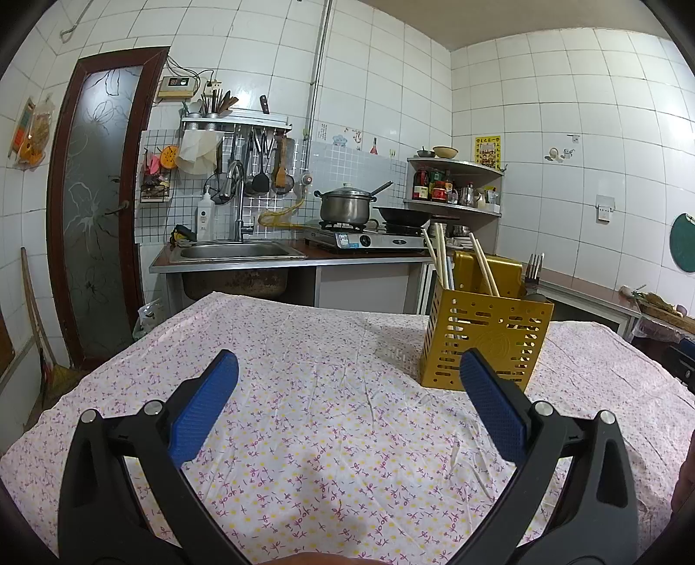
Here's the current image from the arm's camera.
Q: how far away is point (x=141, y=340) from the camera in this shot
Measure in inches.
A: 12.0 inches.
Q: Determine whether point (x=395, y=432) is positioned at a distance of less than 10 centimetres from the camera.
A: No
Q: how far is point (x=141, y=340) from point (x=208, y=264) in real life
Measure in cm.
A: 52.6 centimetres or so.
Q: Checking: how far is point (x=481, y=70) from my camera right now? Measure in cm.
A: 157.9 centimetres from the camera.
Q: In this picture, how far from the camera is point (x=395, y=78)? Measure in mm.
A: It's about 1594 millimetres away.
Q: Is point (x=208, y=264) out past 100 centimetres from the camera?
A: No
